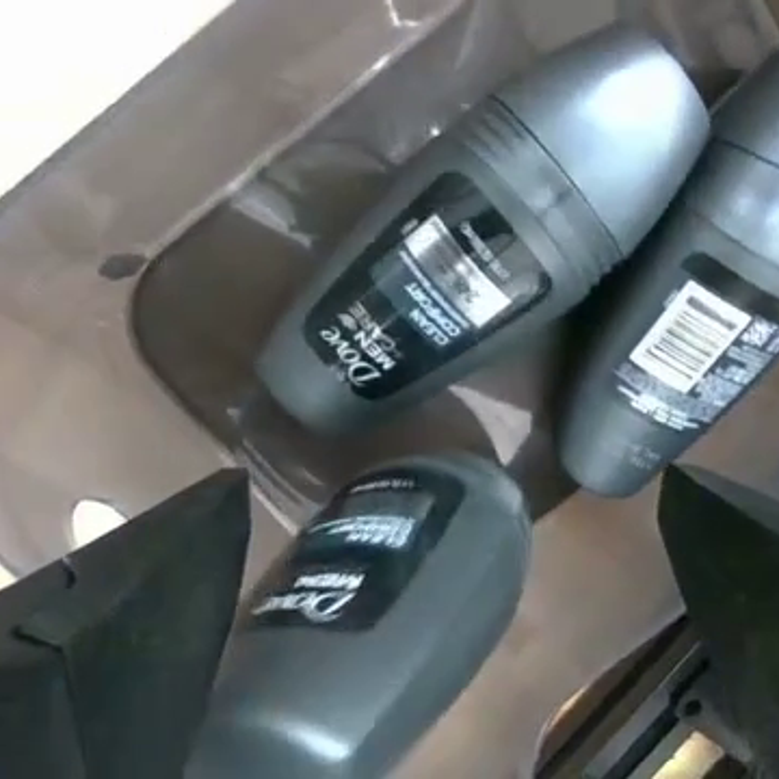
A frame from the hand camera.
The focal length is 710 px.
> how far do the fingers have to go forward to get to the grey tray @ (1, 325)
7.6 centimetres
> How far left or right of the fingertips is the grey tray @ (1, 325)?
Left by 11.3 centimetres
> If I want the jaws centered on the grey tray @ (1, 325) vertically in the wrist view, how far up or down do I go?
Up by 0.7 centimetres
